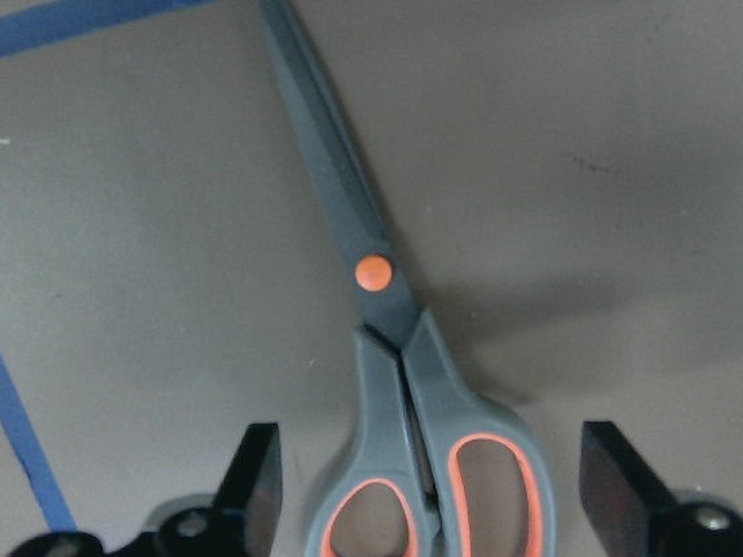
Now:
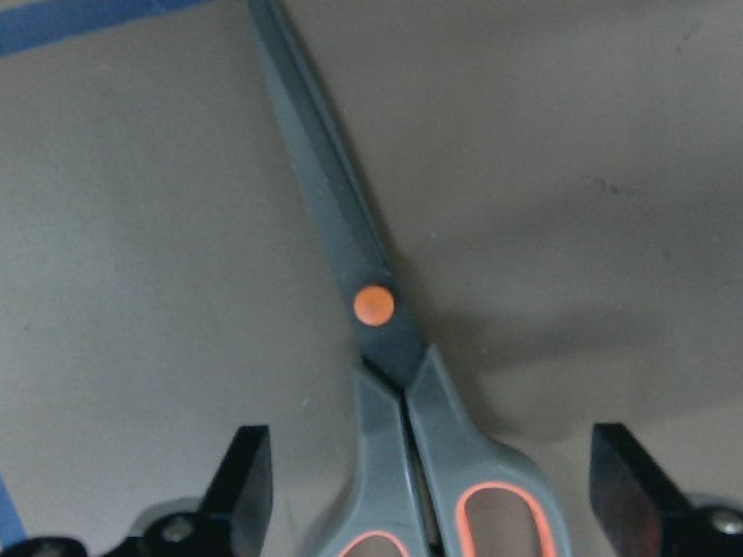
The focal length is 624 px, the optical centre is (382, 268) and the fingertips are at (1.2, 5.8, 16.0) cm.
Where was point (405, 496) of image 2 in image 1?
[402, 447]
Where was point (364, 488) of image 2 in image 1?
[365, 439]
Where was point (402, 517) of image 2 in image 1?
[400, 466]
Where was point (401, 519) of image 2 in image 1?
[398, 468]
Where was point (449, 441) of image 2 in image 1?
[442, 397]
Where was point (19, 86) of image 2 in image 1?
[51, 75]
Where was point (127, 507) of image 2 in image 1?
[150, 461]
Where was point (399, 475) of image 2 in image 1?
[397, 428]
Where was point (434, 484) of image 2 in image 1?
[429, 436]
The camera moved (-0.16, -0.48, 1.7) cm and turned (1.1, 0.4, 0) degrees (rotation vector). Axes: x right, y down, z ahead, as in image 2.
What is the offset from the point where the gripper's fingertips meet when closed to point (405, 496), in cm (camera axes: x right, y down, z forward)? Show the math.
In image 1: (402, 447)
Lens distortion: small
With the camera's turn undone = (402, 447) rotated by (-1.1, -0.4, 0) degrees = (398, 460)
Shift in y = 460 − 496 = -36 px
Pixels from centre = 460 − 268 = 192 px
Depth = (focal length × move down − pixels from centre × move ahead) / shift = (624 × (-0.48) − 192 × 1.7) / (-36) = (-299.52 − 326.4) / (-36) = -625.92 / (-36) = 17.4 cm
Right of the camera = (x − centre x) × depth / focal length = (405 − 382) × 17.4 / 624 = 0.6 cm
Down from the camera = (y − centre y) × depth / focal length = (496 − 268) × 17.4 / 624 = 6.4 cm
From the fingertips = (right, down, depth) − fingertips = (0.6, 6.4, 17.4) − (1.2, 5.8, 16.0) = (-0.6, 0.6, 1.4) cm
Between the fingers? maybe
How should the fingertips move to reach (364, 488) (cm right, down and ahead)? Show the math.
In image 1: (365, 439)
Lens distortion: small
With the camera's turn undone = (365, 439) rotated by (-1.1, -0.4, 0) degrees = (361, 452)
Shift in y = 452 − 488 = -36 px
Pixels from centre = 452 − 268 = 184 px
Depth = (focal length × move down − pixels from centre × move ahead) / shift = (624 × (-0.48) − 184 × 1.7) / (-36) = (-299.52 − 312.8) / (-36) = -612.32 / (-36) = 17.0 cm
Right of the camera = (x − centre x) × depth / focal length = (364 − 382) × 17.0 / 624 = -0.5 cm
Down from the camera = (y − centre y) × depth / focal length = (488 − 268) × 17.0 / 624 = 6.0 cm
From the fingertips = (right, down, depth) − fingertips = (-0.5, 6.0, 17.0) − (1.2, 5.8, 16.0) = (-1.7, 0.2, 1.0) cm
Between the fingers? maybe
